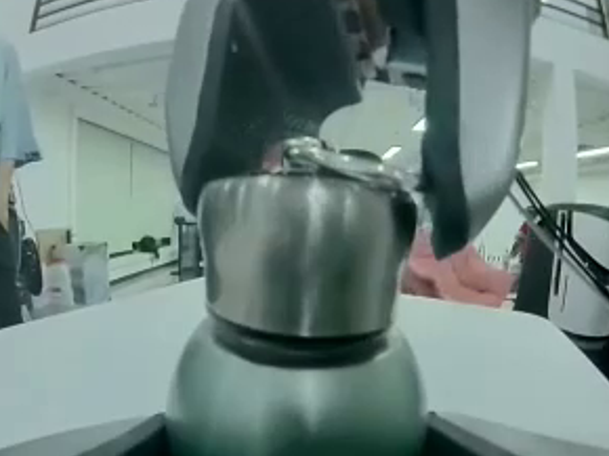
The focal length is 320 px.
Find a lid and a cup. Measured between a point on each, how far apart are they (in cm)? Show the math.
Lid: at (303, 259), depth ≈ 6.8 cm
Cup: at (295, 385), depth ≈ 7.1 cm
Offset in the image plane ≈ 2.9 cm
Depth offset = 7.1 − 6.8 = 0.3 cm
Straight-line distance = √(offset in the image plane² + depth offset²) = √(2.9² + 0.3²) = 2.9 cm
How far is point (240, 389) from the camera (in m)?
0.072
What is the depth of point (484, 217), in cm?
5.7
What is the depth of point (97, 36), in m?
2.257
